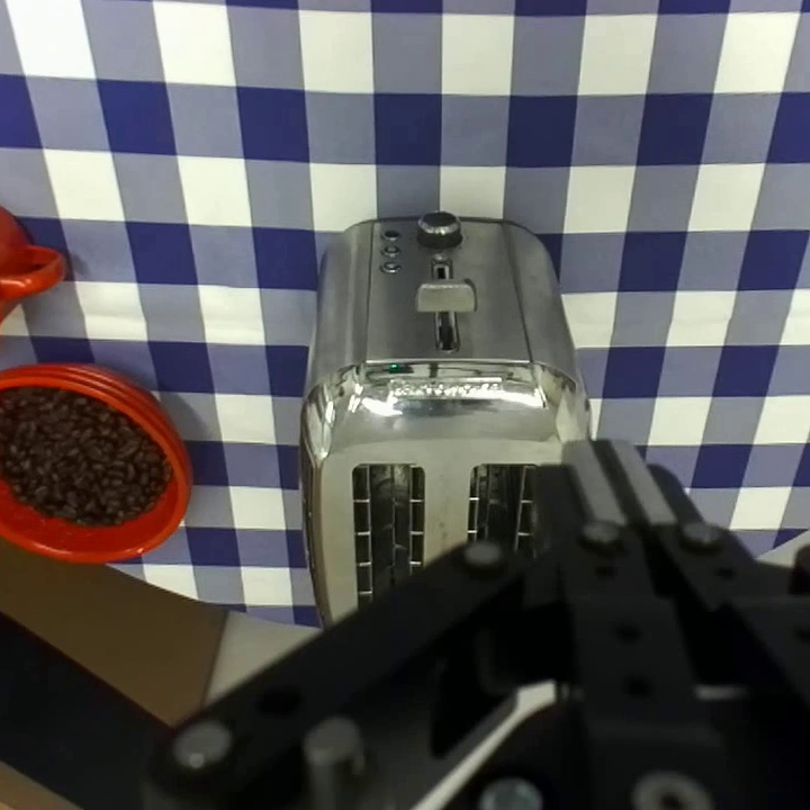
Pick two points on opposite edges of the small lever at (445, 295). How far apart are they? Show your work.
Physical span ≈ 2.9 cm
Edges: (415, 297), (475, 295)
Span in the image = sqrt((475 - 415)^2 + (297 - 295)^2) = 60 px
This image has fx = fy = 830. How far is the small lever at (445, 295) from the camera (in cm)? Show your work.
Distance = focal length * physical span / span in the image = 830 * 2.9 / 60 = 40.1 cm
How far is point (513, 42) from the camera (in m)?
0.471
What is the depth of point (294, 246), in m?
0.538
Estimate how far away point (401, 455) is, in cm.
39.1
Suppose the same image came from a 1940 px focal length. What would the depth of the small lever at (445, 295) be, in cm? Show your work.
Distance = focal length * physical span / span in the image = 1940 * 2.9 / 60 = 93.8 cm
